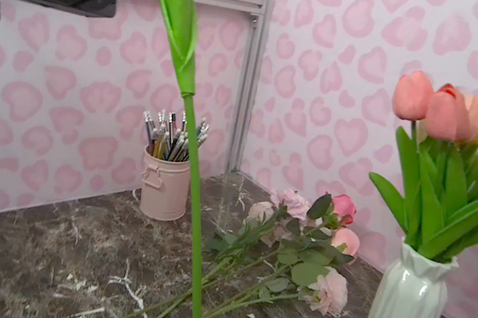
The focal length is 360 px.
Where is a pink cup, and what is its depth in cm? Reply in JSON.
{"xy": [166, 175], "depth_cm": 64.8}
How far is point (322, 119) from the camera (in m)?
0.77
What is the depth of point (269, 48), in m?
0.88
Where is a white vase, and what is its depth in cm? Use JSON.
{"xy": [410, 301], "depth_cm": 36.3}
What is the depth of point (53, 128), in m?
0.71
